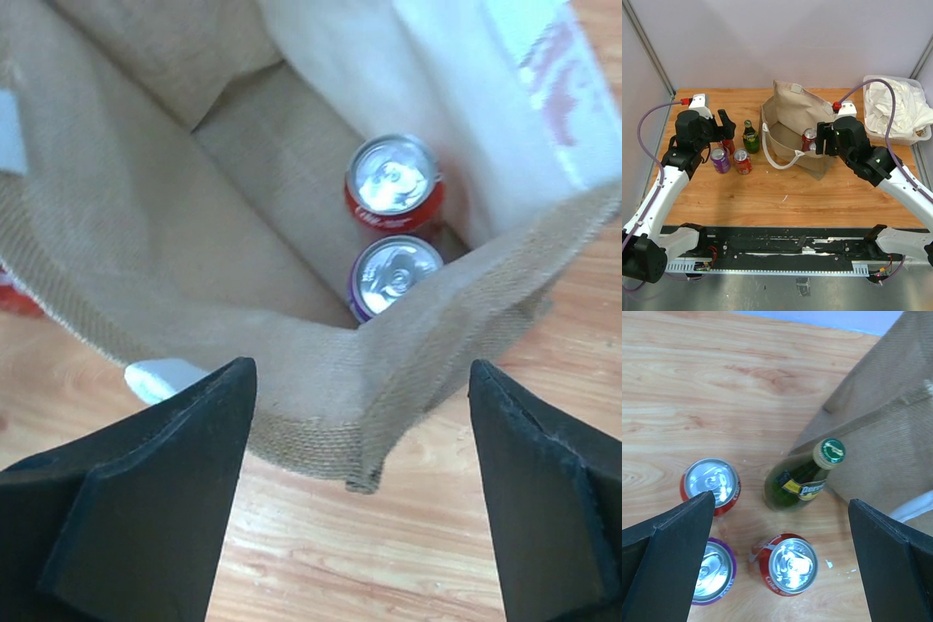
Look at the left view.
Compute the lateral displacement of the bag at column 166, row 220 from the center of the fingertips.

left 15 cm

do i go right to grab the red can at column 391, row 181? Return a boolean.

true

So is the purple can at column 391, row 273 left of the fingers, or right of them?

right

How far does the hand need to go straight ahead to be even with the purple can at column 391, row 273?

13 cm

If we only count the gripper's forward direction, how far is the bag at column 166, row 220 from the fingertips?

19 cm

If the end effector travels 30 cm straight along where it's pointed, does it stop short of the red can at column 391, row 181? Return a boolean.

false

